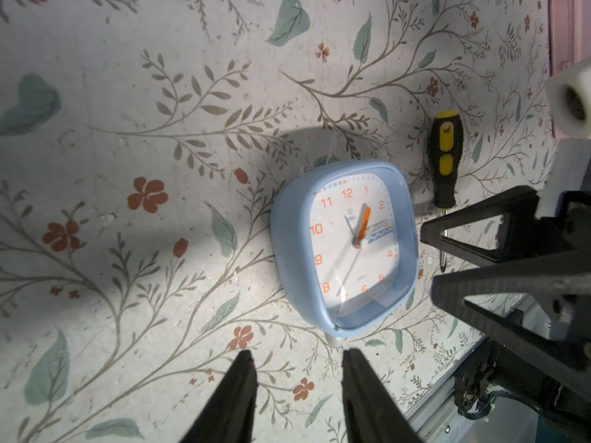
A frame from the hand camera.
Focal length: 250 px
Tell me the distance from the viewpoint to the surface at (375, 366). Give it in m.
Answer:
0.232 m.
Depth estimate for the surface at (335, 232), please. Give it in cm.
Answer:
14.6 cm.
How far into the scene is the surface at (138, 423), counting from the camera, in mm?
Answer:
128 mm.
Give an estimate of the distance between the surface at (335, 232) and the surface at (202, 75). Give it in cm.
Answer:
10.4 cm.
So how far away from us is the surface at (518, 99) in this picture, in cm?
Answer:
31.3 cm.
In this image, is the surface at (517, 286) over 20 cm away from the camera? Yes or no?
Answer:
No.
